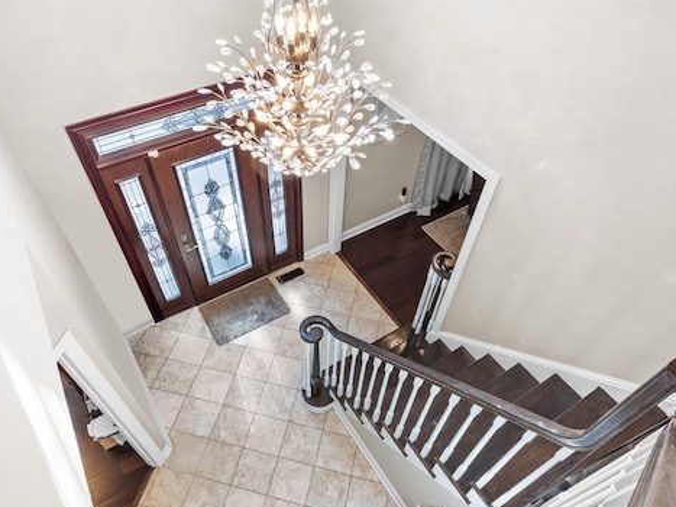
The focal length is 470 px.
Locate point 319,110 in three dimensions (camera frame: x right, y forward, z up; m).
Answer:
(-0.10, 2.32, 0.69)

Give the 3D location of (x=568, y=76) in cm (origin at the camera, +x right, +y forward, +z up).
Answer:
(116, 251, 90)

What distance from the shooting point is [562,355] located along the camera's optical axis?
3315mm

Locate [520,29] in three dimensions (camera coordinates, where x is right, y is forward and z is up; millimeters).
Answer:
(969, 2632, 1194)

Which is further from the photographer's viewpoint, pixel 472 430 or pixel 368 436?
pixel 368 436

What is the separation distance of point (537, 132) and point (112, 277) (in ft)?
11.7

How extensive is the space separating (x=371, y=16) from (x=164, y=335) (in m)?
3.44

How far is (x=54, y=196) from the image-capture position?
3375mm

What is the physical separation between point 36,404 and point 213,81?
105 inches

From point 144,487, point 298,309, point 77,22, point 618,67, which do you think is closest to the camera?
point 618,67

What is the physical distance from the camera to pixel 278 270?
17.4 feet

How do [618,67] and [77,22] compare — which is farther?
[77,22]

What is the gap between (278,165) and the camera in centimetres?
260

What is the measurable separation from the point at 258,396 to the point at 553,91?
10.8ft

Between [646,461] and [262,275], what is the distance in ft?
14.4

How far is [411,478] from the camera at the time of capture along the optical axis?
11.0ft

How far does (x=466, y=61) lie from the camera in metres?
3.01

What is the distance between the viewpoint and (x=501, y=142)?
9.98ft

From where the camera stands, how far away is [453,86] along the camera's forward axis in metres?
3.18

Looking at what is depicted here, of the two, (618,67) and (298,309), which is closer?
(618,67)

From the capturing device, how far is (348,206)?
17.7 ft

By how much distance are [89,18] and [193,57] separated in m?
0.71

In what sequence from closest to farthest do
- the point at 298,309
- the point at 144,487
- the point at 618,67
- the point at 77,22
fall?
the point at 618,67 < the point at 77,22 < the point at 144,487 < the point at 298,309
